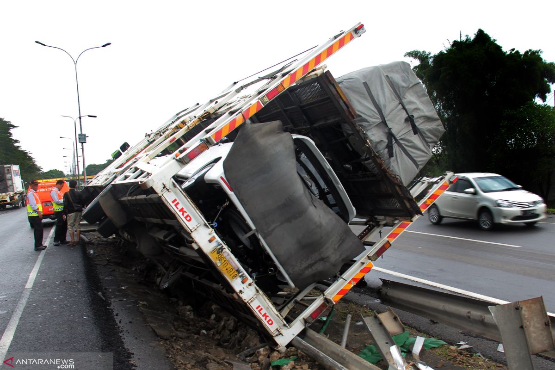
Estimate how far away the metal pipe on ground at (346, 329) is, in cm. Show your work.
Edges: (349, 314), (343, 347)
Real size ≈ 31.9 cm
Size in the image = √((349 - 343)² + (347 - 314)²) = 34 px
Focal length ≈ 420 px
Distance = focal length · real size / size in the image = 420 · 31.9 / 34 = 394.1 cm
